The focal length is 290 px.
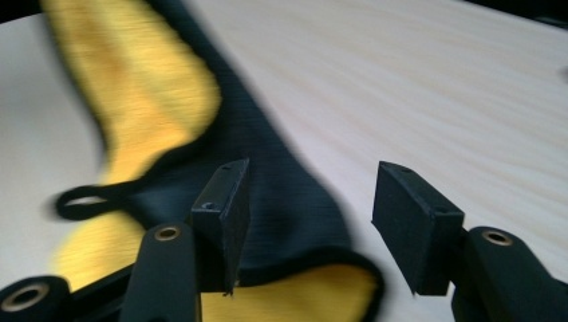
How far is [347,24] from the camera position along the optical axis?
35.0cm

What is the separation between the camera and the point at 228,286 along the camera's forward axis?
7.4cm

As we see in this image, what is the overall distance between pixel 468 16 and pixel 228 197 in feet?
1.358

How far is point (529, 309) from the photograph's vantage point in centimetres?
4.6

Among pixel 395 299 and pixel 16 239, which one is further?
pixel 16 239

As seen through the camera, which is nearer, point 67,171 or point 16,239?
point 16,239

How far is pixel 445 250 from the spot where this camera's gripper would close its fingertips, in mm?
54

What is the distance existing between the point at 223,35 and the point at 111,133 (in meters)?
0.183

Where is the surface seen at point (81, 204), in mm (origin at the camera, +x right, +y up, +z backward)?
(-138, -30, -196)

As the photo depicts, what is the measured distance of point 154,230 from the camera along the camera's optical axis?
2.73 inches

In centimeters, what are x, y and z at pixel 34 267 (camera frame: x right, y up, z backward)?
(-14.6, -6.2, -16.9)

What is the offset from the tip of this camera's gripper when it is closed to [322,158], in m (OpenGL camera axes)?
(0.020, 0.008, -0.103)

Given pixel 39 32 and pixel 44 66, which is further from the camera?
pixel 39 32

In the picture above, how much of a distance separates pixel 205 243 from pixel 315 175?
0.463ft

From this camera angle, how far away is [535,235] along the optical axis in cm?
17.2

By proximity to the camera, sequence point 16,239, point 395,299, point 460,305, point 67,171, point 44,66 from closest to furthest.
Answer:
point 460,305, point 395,299, point 16,239, point 67,171, point 44,66

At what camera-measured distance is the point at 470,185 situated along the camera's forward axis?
0.644 feet

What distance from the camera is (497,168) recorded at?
0.205 m

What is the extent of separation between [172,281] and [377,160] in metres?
0.184

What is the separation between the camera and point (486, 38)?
1.054 feet

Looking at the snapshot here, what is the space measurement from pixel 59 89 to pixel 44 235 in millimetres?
169

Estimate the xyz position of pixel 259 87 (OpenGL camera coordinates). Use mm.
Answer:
(-23, 68, -274)

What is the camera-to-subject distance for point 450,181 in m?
0.199

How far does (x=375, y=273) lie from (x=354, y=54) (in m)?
0.229

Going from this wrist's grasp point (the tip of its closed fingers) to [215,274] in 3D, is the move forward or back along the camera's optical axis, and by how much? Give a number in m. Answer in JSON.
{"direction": "back", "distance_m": 0.040}

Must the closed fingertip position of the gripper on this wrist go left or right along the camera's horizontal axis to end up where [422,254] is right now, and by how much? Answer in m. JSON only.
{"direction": "right", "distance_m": 0.026}

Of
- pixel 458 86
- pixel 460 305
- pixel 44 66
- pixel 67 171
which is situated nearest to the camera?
pixel 460 305
